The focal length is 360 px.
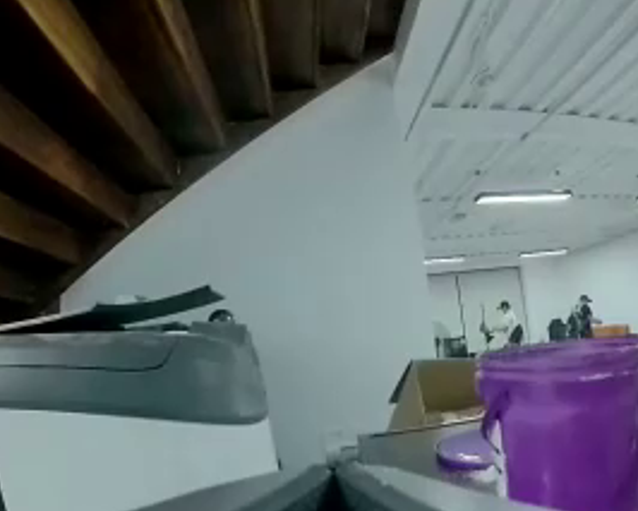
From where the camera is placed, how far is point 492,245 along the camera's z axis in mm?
4527

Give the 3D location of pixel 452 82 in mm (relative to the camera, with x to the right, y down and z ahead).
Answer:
(879, -1169, 2250)

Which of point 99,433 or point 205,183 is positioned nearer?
point 99,433

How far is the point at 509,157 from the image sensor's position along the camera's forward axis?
3210mm

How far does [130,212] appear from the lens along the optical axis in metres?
1.54

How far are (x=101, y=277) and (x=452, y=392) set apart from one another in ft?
4.99

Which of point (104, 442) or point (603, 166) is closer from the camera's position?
point (104, 442)

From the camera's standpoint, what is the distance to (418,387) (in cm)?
98.0

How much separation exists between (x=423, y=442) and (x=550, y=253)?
527.8 centimetres

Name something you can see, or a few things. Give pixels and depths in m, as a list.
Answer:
- purple tub (569, 425): 0.222 m

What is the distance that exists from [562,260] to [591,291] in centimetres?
63.3

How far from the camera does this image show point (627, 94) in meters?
2.22

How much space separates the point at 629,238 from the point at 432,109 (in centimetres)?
426.6

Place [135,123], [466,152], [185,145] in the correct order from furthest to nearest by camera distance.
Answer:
[466,152] → [185,145] → [135,123]

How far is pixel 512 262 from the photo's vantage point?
4.87 meters

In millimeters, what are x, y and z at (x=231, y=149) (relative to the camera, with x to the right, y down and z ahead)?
(-404, -493, 1640)

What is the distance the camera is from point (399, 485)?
0.09m

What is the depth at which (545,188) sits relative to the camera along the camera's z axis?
3.68 meters
